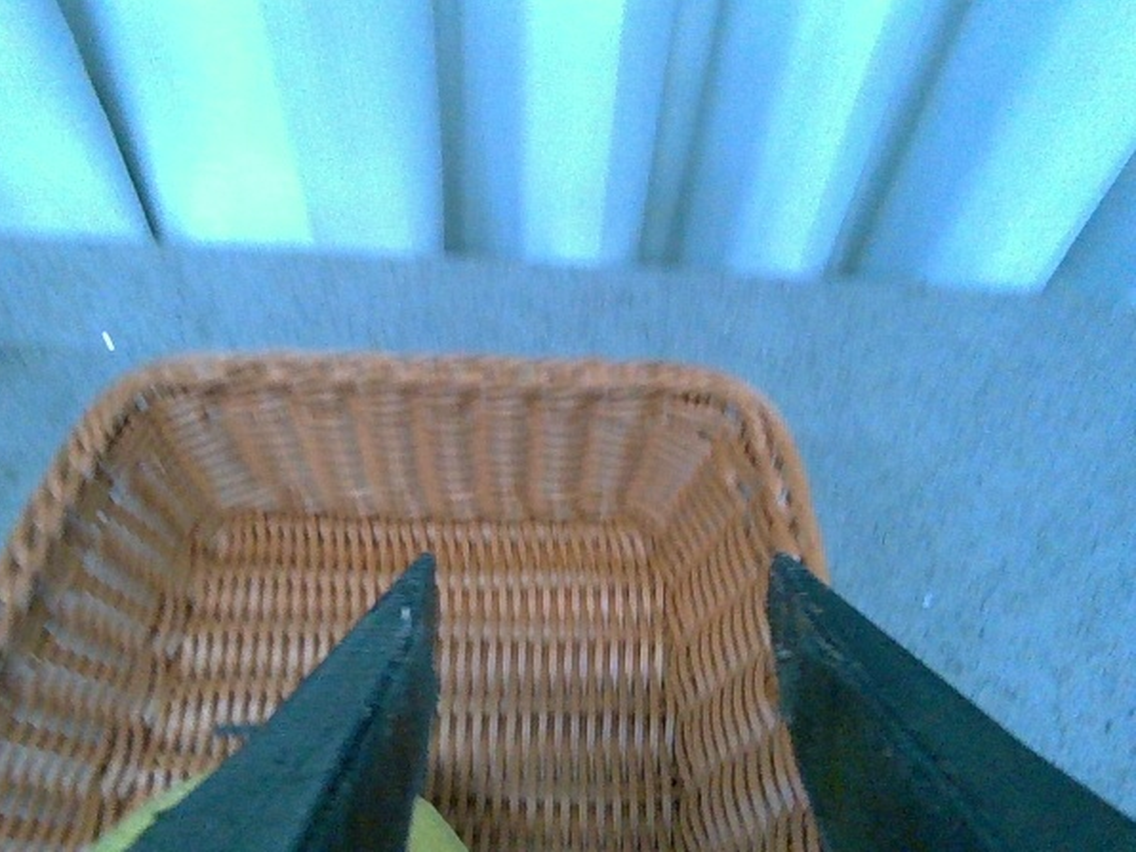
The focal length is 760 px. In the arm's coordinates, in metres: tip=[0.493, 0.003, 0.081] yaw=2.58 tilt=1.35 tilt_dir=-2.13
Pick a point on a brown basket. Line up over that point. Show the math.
Brown basket: pixel (231, 504)
Spot straight below the gripper: below the picture
Error right in the picture ≈ -0.124 m
Error up in the picture ≈ 0.129 m
Picture right, in the arm's axes = (cos(yaw), sin(yaw)) = (cos(2.58), sin(2.58)) = (-0.846, 0.533)
Picture up, in the arm's axes = (-sin(yaw), cos(yaw)) = (-0.533, -0.846)
Move = error right · picture right + error up · picture up = -0.124 · (-0.846, 0.533) + 0.129 · (-0.533, -0.846) = (0.036, -0.175) m
Goal = tip + move = (0.493, 0.003) + (0.036, -0.175) = (0.529, -0.172) m
Distance to move = √(0.036² + (-0.175)²) = 0.179 m
Already lined up (within 0.02 m)? 0.179 ≥ 0.02, so no
